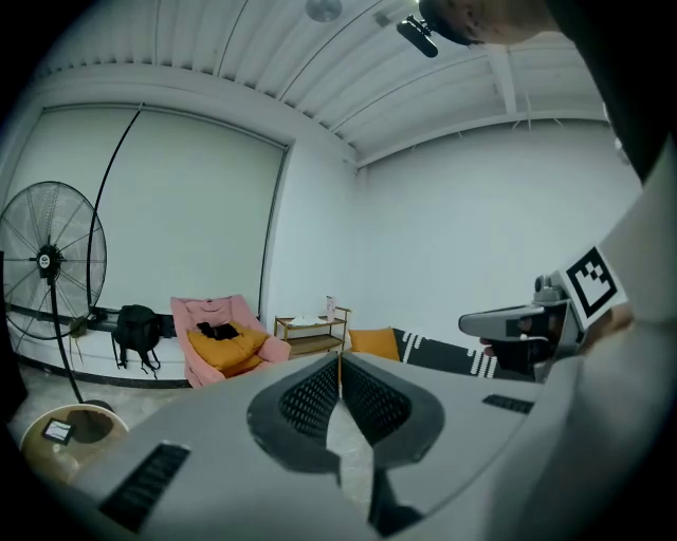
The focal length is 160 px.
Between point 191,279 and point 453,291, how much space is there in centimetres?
252.8

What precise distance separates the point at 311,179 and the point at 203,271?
1.608 m

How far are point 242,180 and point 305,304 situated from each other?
160.0 centimetres

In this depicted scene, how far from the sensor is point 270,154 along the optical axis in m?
1.658

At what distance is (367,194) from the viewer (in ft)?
7.419

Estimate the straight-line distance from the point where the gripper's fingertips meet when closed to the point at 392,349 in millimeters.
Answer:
1653

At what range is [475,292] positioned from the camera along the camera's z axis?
1.181 m

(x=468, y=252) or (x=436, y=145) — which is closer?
(x=468, y=252)

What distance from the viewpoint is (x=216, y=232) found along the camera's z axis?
4.481ft

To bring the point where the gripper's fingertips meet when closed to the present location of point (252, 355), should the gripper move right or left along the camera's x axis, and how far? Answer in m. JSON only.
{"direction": "left", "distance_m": 0.644}

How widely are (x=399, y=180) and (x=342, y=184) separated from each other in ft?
2.647

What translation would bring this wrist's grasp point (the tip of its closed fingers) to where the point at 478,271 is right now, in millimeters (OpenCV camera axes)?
(1268, -42, 1068)

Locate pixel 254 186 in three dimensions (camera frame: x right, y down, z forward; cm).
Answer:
(-95.9, -95.5, 158.1)

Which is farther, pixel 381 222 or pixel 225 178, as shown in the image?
pixel 381 222

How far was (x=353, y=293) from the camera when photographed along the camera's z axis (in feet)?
7.376

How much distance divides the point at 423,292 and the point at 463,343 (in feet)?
2.121

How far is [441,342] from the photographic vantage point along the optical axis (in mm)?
1264

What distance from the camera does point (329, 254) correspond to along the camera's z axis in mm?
2032

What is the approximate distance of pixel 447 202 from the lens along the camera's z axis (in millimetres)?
1422

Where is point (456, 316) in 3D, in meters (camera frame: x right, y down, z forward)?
(1.118, 0.444, 1.278)

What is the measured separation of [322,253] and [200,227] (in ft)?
4.489

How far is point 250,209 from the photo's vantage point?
5.170 feet

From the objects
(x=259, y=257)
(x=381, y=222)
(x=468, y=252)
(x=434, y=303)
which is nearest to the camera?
(x=468, y=252)

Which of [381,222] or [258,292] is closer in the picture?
[258,292]

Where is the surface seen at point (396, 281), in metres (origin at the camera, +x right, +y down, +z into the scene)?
(0.675, 0.139, 1.798)

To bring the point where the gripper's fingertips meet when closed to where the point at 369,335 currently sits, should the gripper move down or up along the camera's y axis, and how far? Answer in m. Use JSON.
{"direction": "down", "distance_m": 0.567}

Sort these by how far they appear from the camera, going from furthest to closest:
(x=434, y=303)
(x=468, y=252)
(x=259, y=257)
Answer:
(x=259, y=257), (x=434, y=303), (x=468, y=252)
